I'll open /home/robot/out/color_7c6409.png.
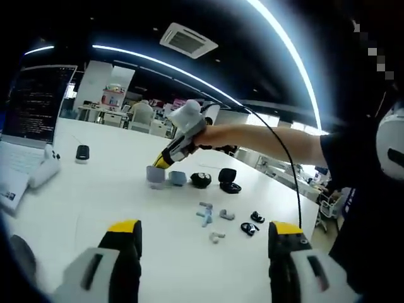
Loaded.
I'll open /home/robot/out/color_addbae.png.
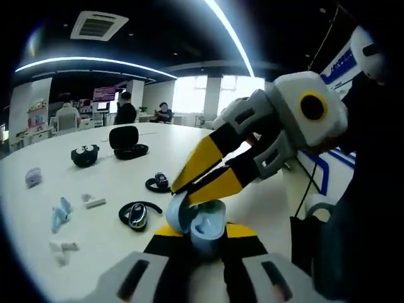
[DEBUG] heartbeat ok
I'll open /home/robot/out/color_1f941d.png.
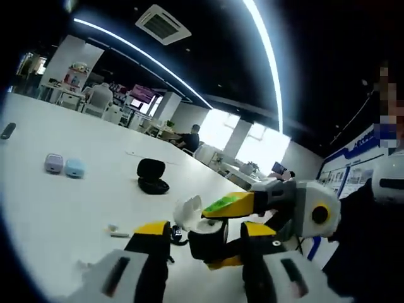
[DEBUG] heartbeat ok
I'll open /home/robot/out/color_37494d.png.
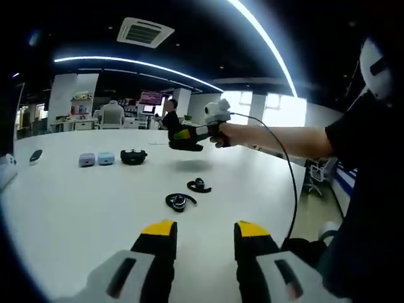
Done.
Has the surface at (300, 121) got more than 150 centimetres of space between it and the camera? yes
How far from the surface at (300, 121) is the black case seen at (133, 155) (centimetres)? 480.0 centimetres
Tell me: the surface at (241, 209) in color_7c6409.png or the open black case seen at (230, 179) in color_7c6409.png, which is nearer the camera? the surface at (241, 209) in color_7c6409.png
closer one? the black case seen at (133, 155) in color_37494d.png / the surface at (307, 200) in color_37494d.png the black case seen at (133, 155) in color_37494d.png
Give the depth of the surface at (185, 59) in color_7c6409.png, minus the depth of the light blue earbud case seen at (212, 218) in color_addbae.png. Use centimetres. 271.0 centimetres
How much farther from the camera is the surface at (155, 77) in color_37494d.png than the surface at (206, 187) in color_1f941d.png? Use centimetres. 384.6 centimetres
